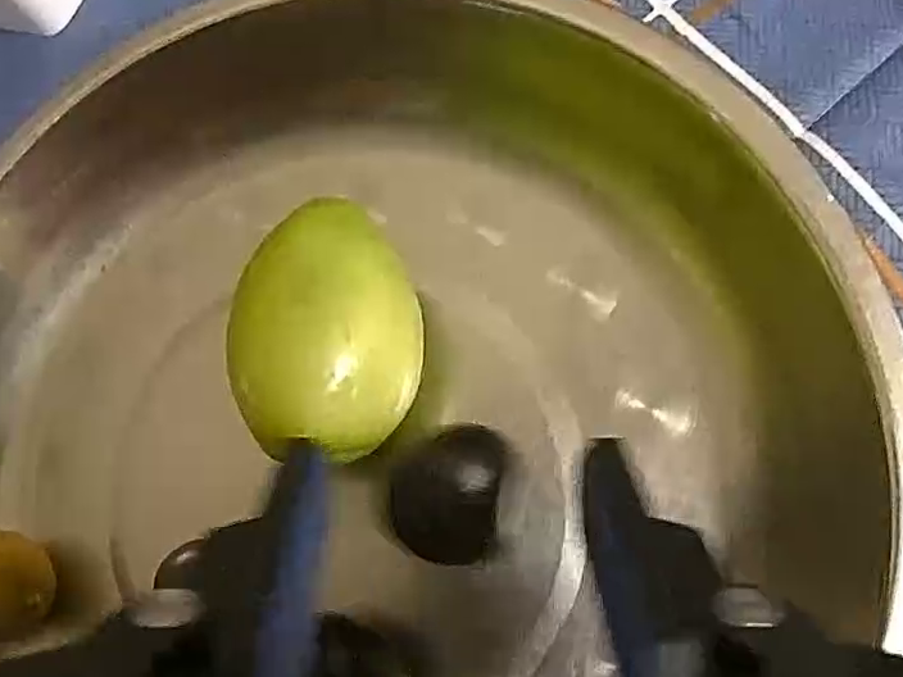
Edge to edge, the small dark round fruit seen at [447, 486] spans 2 centimetres.
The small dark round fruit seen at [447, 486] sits 14 centimetres from the camera.
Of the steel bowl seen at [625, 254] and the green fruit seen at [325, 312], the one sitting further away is the steel bowl.
